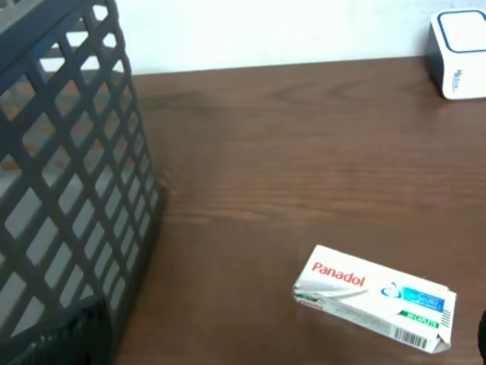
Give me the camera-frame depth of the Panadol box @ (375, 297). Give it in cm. 33.5 cm
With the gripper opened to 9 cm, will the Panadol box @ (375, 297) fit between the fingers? yes
